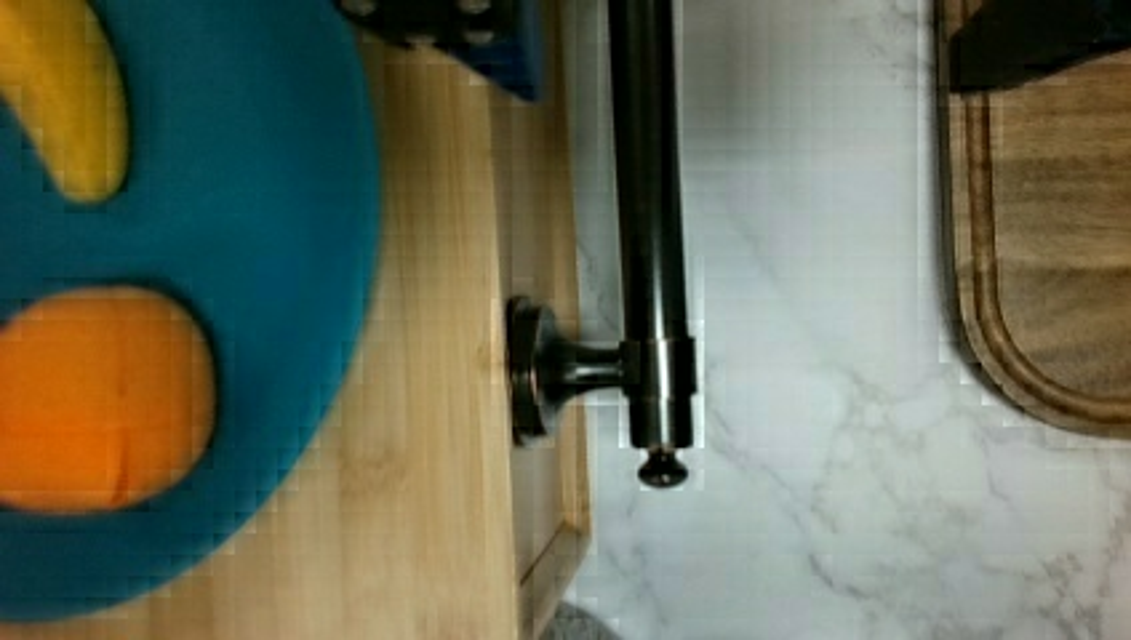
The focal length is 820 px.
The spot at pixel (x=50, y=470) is 18.8 centimeters above the countertop.
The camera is 35.5 centimeters above the countertop.
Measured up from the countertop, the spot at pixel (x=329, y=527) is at 13.2 centimeters.
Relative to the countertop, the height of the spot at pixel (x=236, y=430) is 14.5 centimeters.
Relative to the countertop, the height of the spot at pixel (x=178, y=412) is 16.5 centimeters.
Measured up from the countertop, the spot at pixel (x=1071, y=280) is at 1.5 centimeters.
